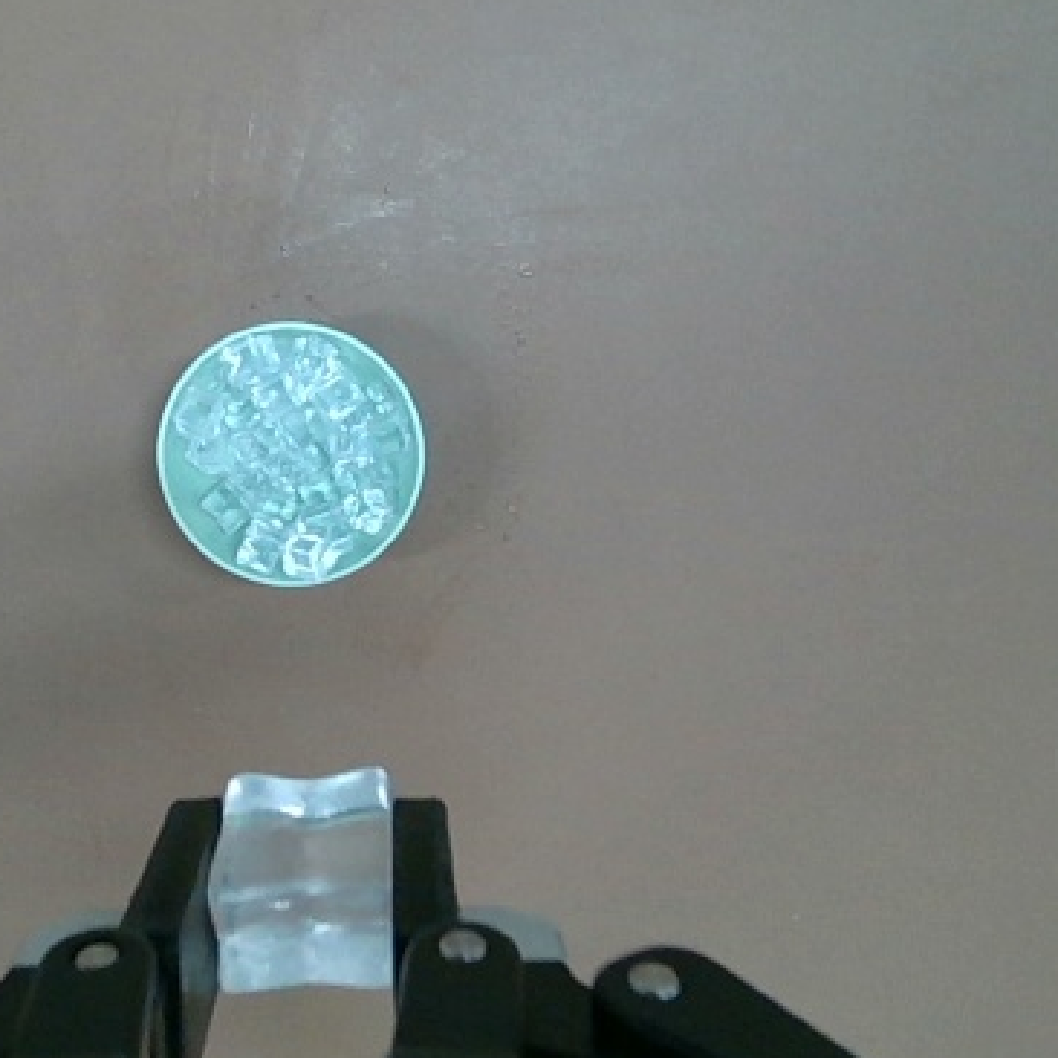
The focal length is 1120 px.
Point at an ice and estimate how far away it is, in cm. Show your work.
Location: (299, 883)
Edge pixels: (300, 781), (300, 984)
Apparent size = 984 - 781 = 203 px
Real size ≈ 2.6 cm
Distance = focal length * real size / apparent size = 1120 * 2.6 / 203 = 14.3 cm
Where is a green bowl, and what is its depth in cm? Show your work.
Location: (183, 484)
Edge pixels: (157, 453), (423, 453)
Apparent size = 423 - 157 = 266 px
Real size ≈ 13.4 cm
Distance = focal length * real size / apparent size = 1120 * 13.4 / 266 = 56.4 cm
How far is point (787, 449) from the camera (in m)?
0.614
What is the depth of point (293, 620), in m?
0.628
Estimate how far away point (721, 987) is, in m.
0.108
